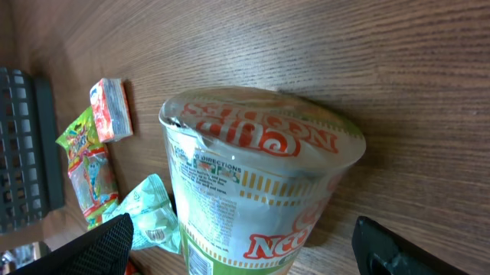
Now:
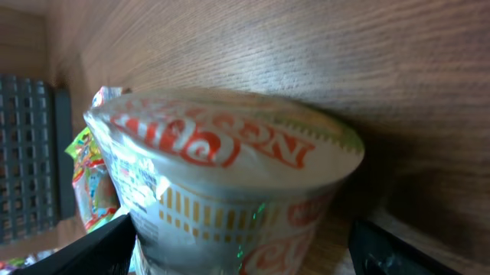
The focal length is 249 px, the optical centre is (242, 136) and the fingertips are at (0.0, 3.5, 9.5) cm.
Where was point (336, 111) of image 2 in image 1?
[330, 102]
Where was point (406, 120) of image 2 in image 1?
[382, 108]
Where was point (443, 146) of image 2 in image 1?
[407, 126]
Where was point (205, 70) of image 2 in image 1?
[212, 65]
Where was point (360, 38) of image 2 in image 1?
[349, 45]
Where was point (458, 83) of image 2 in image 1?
[419, 82]
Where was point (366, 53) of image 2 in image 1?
[354, 57]
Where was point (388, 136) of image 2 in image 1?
[370, 120]
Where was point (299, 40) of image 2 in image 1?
[300, 44]
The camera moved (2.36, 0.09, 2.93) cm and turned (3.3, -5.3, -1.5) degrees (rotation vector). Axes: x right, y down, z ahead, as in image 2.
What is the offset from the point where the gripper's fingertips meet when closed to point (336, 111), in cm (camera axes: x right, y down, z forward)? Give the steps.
In image 1: (330, 102)
Lens distortion: small
With the camera's turn undone = (330, 102) rotated by (-3.3, 5.3, 1.5) degrees = (357, 118)
Parallax in x = 357 − 336 = 21 px
Pixels from centre = 357 − 242 = 115 px
Depth = (focal length × move right − pixels from centre × move ahead) / parallax = (249 × 2.36 − 115 × 2.93) / 21 = (587.64 − 336.95) / 21 = 250.69 / 21 = 11.9 cm
Right of the camera = (x − centre x) × depth / focal length = (336 − 242) × 11.9 / 249 = 4.5 cm
Down from the camera = (y − centre y) × depth / focal length = (111 − 136) × 11.9 / 249 = -1.2 cm
From the fingertips = (right, down, depth) − fingertips = (4.5, -1.2, 11.9) − (0.0, 3.5, 9.5) = (4.5, -4.7, 2.4) cm
Between the fingers? no
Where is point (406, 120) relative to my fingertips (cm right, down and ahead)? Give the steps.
In image 1: (382, 108)
Lens distortion: small
With the camera's turn undone = (382, 108) rotated by (-3.3, 5.3, 1.5) degrees = (414, 125)
Parallax in x = 414 − 406 = 8 px, too small to triangulate
Depth by eye ≈ 9.8 cm
Right of the camera = (x − centre x) × depth / focal length = (406 − 242) × 9.8 / 249 = 6.5 cm
Down from the camera = (y − centre y) × depth / focal length = (120 − 136) × 9.8 / 249 = -0.6 cm
From the fingertips = (right, down, depth) − fingertips = (6.5, -0.6, 9.8) − (0.0, 3.5, 9.5) = (6.5, -4.1, 0.3) cm
Between the fingers? no
